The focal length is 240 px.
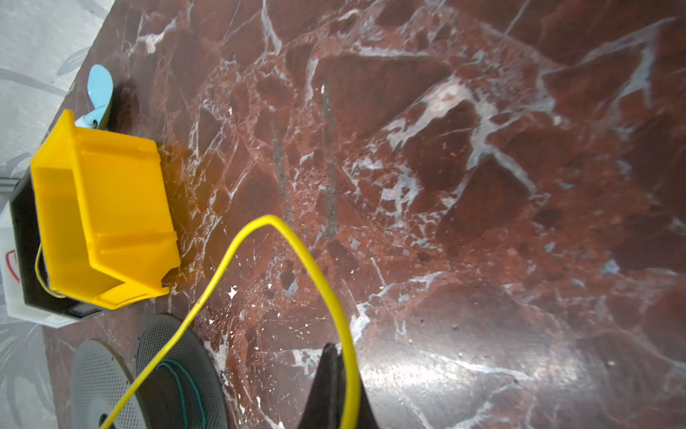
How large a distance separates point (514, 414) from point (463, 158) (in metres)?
0.138

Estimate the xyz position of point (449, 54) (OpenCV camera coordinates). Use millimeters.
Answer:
(68, -89, 142)

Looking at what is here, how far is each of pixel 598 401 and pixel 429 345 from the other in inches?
3.08

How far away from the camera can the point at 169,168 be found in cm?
28.3

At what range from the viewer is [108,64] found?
344 millimetres

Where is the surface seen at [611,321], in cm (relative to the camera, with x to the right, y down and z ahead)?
(13.3, 4.7, 11.5)

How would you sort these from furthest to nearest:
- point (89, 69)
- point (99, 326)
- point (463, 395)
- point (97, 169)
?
point (99, 326)
point (89, 69)
point (97, 169)
point (463, 395)

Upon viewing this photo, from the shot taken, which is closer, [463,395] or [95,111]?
[463,395]

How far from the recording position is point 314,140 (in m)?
0.188

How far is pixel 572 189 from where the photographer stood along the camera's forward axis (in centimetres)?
11.9

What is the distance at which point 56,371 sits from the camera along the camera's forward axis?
1.782ft

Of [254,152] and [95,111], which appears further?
[95,111]

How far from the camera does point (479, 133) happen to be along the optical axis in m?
0.136

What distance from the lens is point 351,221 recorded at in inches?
6.97

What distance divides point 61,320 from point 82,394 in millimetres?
192

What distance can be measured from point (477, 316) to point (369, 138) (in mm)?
124

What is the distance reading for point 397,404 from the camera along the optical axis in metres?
0.167
